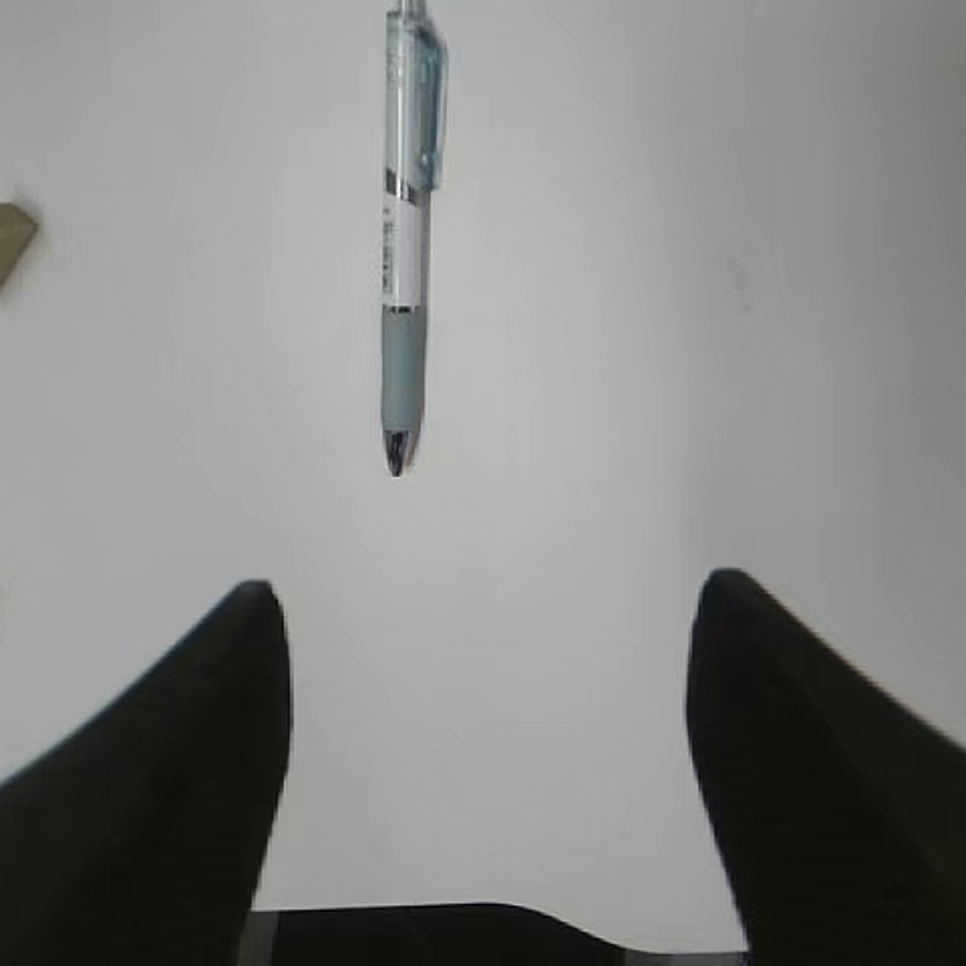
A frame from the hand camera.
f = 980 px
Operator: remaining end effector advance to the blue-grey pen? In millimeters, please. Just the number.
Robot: 195
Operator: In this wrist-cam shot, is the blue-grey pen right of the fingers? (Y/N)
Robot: N
